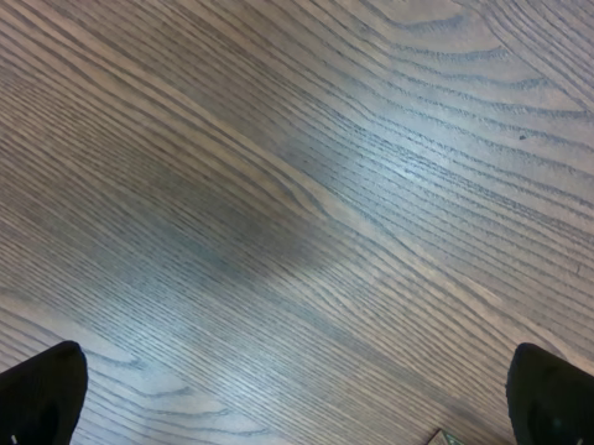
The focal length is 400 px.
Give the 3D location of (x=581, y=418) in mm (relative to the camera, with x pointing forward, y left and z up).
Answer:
(70, -49, -34)

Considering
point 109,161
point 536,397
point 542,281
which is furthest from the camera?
point 542,281

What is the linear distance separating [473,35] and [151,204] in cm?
20.9

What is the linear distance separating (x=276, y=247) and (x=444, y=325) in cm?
12.2

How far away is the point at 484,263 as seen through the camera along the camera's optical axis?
0.254 m

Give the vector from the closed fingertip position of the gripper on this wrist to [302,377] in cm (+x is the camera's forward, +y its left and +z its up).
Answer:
(17.3, -0.6, -7.0)

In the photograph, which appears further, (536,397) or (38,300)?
(38,300)

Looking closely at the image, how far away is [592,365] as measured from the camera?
0.894 feet

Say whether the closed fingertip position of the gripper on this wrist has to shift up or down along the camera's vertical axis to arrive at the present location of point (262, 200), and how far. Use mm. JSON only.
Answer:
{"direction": "up", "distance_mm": 47}

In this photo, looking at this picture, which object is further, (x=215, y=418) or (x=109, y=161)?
(x=215, y=418)

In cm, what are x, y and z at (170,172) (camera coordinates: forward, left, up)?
(23.7, 7.5, 3.0)

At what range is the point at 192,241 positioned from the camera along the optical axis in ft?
0.807

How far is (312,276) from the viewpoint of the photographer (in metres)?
0.253

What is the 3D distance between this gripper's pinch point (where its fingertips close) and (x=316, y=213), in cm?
15.5

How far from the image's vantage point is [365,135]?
23.5 centimetres

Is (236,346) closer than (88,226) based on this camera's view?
No

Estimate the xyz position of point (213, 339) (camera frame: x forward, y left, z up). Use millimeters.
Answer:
(261, 54, -76)

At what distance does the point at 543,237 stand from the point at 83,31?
0.976ft

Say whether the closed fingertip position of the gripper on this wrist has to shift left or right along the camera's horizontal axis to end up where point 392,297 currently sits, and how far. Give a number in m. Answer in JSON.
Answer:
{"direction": "right", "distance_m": 0.063}

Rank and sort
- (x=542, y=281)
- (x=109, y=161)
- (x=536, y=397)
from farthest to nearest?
(x=542, y=281)
(x=109, y=161)
(x=536, y=397)

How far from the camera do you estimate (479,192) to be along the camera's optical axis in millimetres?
244

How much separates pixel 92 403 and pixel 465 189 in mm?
282

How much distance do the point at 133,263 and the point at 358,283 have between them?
14.1 cm

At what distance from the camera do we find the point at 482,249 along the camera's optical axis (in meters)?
0.252

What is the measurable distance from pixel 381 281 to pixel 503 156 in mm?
104

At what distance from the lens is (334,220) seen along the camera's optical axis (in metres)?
0.246

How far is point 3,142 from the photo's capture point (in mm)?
230
